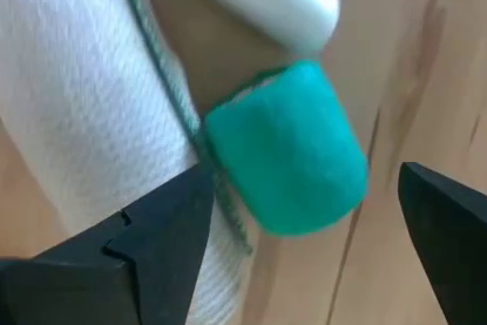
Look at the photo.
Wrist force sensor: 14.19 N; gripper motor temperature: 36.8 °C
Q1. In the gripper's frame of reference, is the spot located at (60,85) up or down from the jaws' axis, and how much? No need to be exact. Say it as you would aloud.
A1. three centimetres up

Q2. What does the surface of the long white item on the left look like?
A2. It has a bumpy, woven-looking texture with a green stripe along its edge.

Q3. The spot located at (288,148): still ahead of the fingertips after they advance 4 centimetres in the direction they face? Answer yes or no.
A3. no

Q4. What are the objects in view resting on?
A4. a wooden surface

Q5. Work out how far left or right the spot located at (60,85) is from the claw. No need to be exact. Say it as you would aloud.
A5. seven centimetres left

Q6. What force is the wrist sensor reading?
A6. 14.19 N

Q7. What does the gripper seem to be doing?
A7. It seems to be reaching down to pick up an object from the wooden surface.

